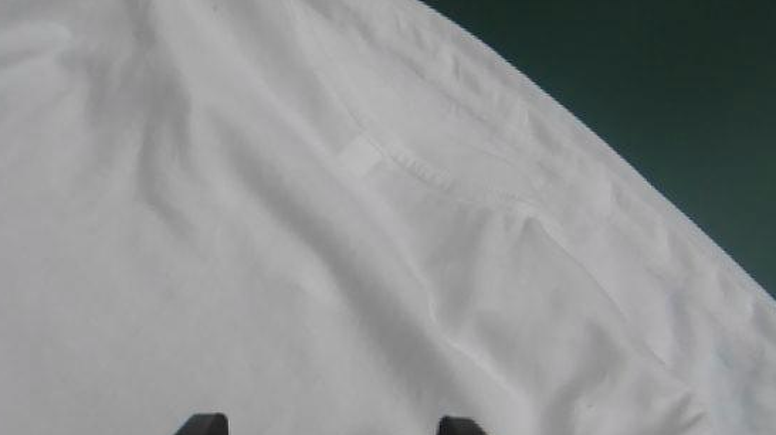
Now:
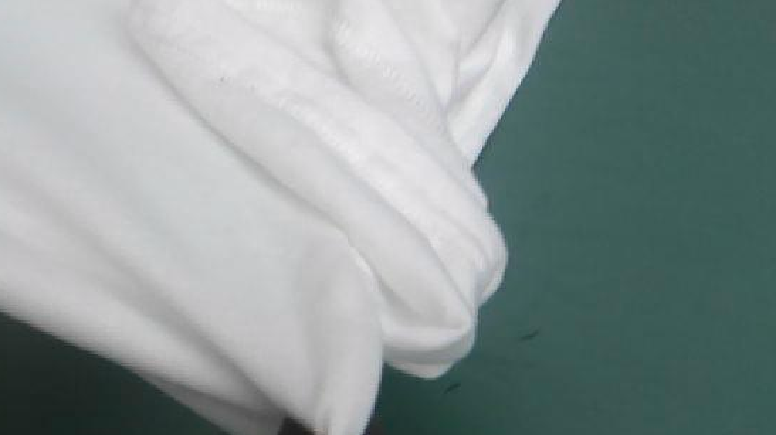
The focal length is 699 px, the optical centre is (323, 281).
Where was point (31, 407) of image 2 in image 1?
out of view
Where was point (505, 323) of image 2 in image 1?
out of view
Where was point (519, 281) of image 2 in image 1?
out of view
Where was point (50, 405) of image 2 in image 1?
out of view
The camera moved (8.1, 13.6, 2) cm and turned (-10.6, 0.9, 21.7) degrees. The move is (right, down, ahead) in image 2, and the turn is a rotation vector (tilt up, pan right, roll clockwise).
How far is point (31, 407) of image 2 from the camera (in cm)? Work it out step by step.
Same point in image 1: out of view, so can't triangulate
Depth: about 25.7 cm
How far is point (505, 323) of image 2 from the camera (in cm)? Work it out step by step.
Same point in image 1: out of view, so can't triangulate
Depth: about 24.6 cm
